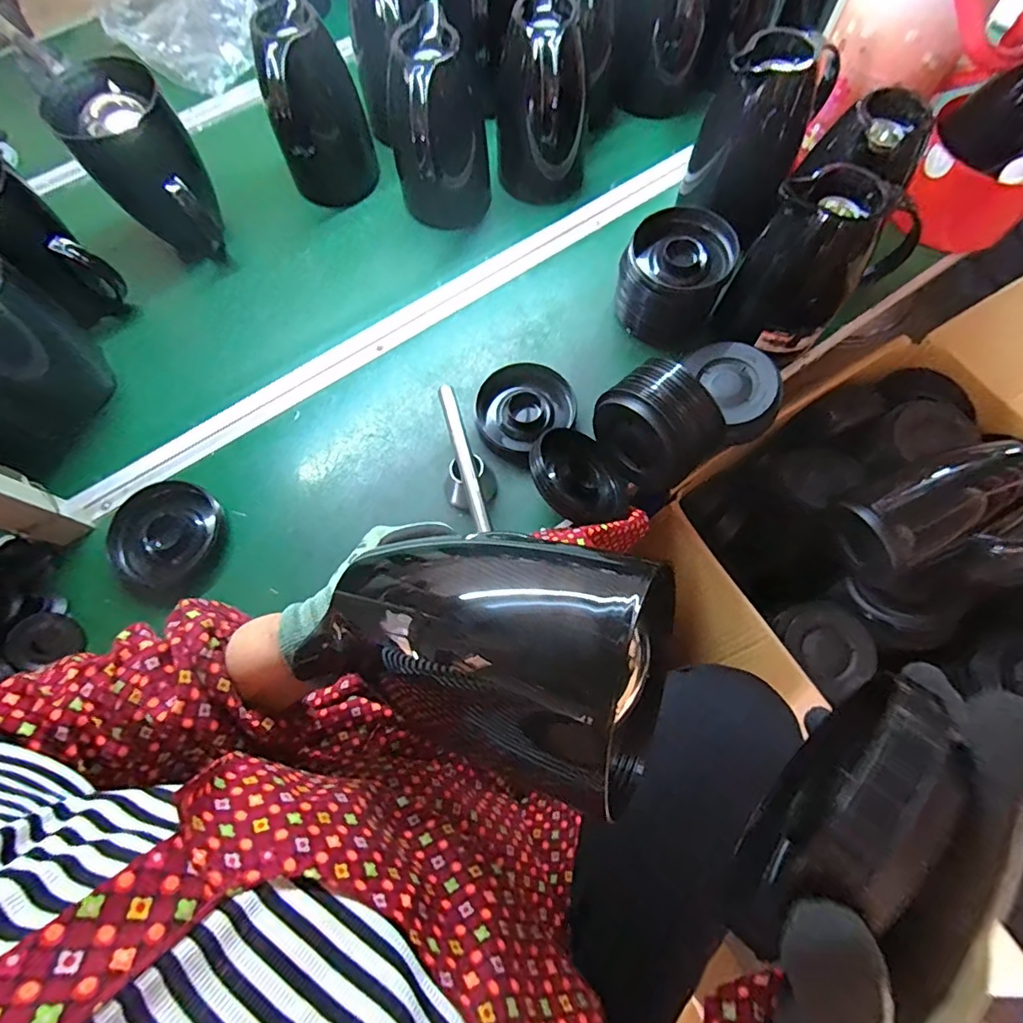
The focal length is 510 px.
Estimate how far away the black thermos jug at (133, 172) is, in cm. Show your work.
Edge pixels: (65, 69), (225, 261)
Real size ~ 32.1 cm
Apparent size = sqrt((225 - 65)**2 + (261 - 69)**2) = 250 px
Depth = focal length * real size / apparent size = 510 * 32.1 / 250 = 65.5 cm
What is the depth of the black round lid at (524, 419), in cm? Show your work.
Edge pixels: (483, 443), (562, 376)
Real size ~ 12.8 cm
Apparent size = sqrt((562 - 483)**2 + (443 - 376)**2) = 104 px
Depth = focal length * real size / apparent size = 510 * 12.8 / 104 = 62.8 cm
